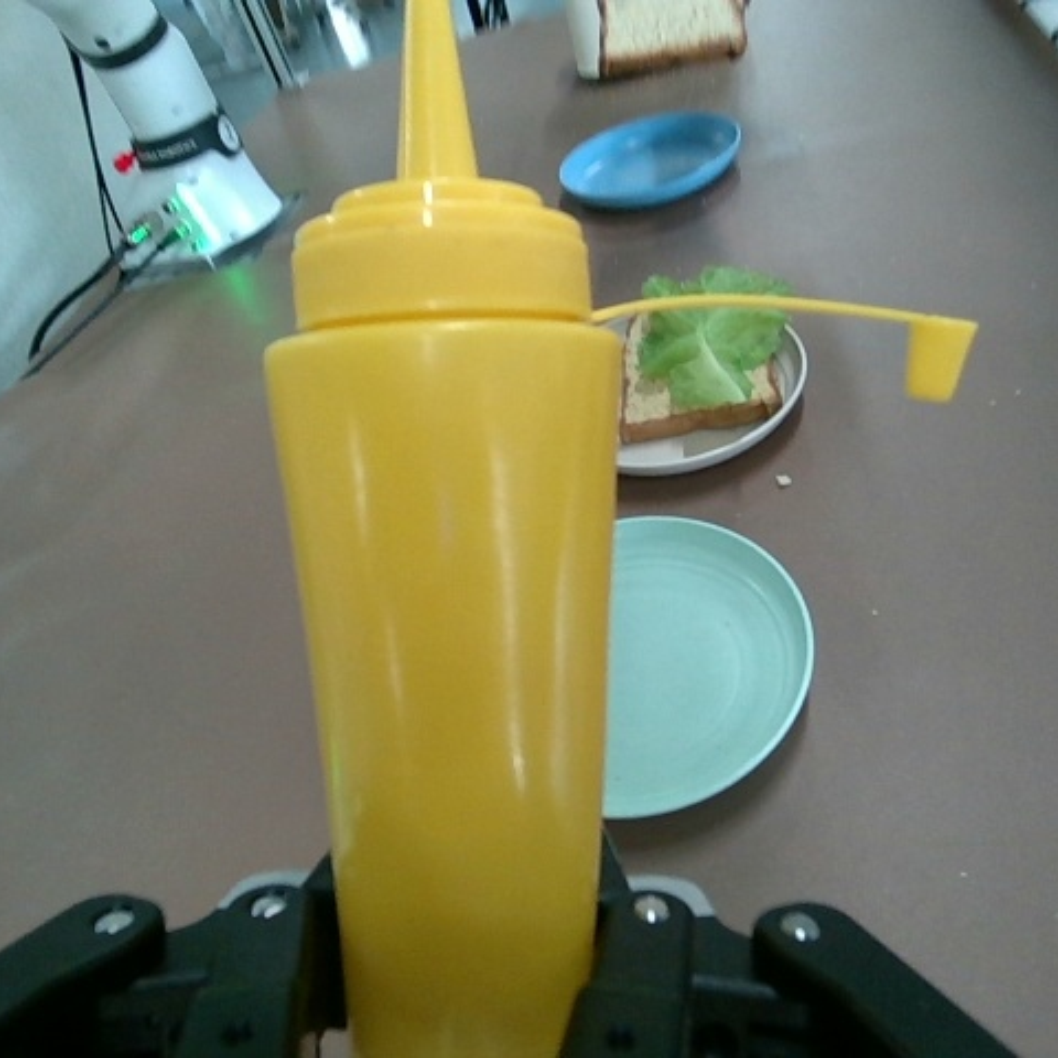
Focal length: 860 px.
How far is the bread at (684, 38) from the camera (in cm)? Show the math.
Actual size ≈ 19.5 cm
Edge pixels: (600, 38), (746, 38)
Size in pixels = 746 - 600 = 146 px
Depth = focal length · actual size / size in pixels = 860 · 19.5 / 146 = 114.9 cm
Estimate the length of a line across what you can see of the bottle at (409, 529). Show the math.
Actual size ≈ 3.6 cm
Edge pixels: (292, 529), (611, 529)
Size in pixels = 611 - 292 = 319 px
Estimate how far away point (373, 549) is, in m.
0.089
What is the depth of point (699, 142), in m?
0.941
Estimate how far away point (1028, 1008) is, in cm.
33.0
